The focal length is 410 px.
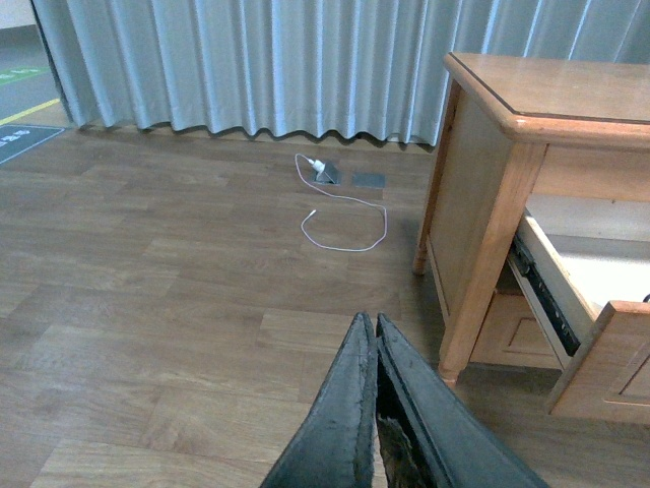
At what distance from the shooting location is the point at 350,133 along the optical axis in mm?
1721

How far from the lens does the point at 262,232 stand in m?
1.170

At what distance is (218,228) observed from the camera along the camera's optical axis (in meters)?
1.181

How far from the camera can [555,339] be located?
16.26 inches

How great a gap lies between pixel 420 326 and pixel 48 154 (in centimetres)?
158.3

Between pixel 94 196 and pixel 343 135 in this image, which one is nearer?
pixel 94 196

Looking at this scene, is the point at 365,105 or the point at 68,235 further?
the point at 365,105

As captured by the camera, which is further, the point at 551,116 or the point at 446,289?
the point at 446,289

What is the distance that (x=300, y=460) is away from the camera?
0.197 ft

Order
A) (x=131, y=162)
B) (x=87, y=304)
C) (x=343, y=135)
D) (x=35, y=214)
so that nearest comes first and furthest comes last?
(x=87, y=304) < (x=35, y=214) < (x=131, y=162) < (x=343, y=135)

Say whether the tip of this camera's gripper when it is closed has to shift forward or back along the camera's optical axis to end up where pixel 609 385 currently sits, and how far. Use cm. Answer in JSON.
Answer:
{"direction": "forward", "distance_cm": 26.4}

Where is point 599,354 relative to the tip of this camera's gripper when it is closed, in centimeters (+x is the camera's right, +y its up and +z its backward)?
(22.7, -6.8, -24.2)

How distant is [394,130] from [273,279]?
3.393 ft

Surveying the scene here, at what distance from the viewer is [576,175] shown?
1.490 ft

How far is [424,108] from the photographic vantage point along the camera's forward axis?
1.637 meters

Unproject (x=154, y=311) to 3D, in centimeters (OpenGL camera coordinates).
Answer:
(-37.5, -13.7, -89.3)

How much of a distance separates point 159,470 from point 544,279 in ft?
1.962

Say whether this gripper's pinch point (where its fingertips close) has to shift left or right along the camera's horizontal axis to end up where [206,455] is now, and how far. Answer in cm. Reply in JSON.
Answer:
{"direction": "left", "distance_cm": 19.2}

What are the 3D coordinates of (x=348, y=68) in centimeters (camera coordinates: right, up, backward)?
(9.5, 70.3, -156.8)

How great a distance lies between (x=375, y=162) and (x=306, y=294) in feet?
2.787

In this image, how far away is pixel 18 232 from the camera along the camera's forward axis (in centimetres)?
112.8

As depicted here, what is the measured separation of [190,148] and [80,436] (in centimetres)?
127.3

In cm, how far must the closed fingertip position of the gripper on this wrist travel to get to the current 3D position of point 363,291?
88.0

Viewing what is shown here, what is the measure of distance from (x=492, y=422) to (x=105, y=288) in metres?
0.870

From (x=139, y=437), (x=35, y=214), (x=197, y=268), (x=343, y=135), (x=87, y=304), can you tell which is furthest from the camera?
(x=343, y=135)

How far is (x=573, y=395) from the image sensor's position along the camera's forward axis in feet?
1.240

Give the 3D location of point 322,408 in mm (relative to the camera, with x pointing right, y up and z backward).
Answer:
(0, -27, -69)
